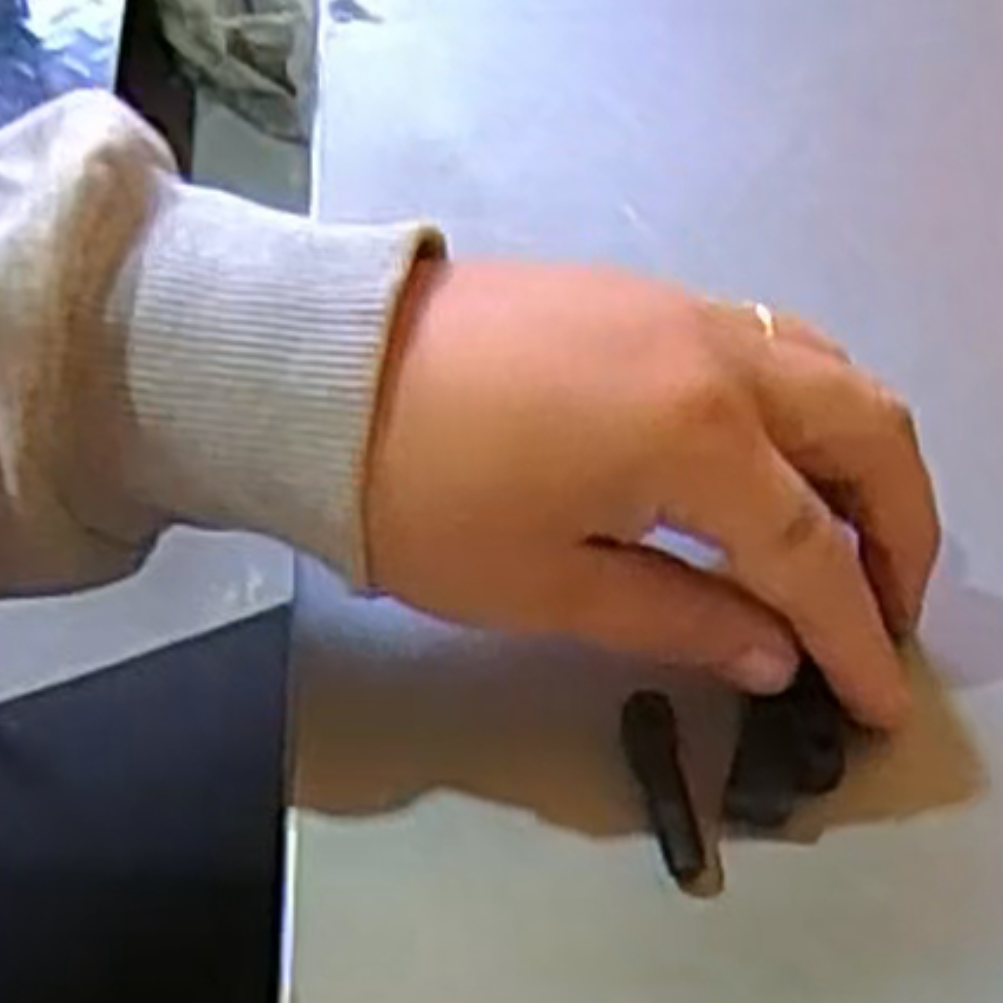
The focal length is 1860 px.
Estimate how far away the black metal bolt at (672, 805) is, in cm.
36.0
